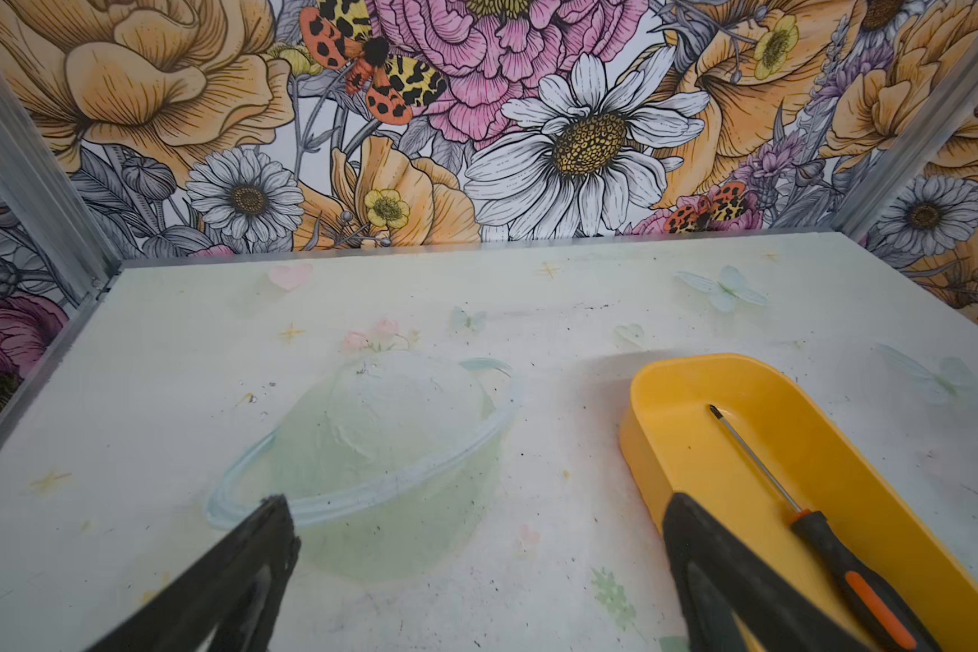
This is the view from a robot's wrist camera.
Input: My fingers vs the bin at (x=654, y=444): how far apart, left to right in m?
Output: right by 0.126
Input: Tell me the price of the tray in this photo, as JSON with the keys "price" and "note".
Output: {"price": null, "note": "The price can't be told from the photo."}
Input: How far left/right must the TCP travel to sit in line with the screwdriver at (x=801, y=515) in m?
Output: right by 0.256
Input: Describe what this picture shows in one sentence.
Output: A black and orange screwdriver lies in a yellow tray on a pale table painted with a ringed planet and butterflies, in front of a floral backdrop, with two dark gripper fingers at the bottom edge.
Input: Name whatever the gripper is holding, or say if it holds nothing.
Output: Nothing; it's empty.
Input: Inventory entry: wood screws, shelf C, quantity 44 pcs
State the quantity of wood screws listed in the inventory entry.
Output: 44 pcs
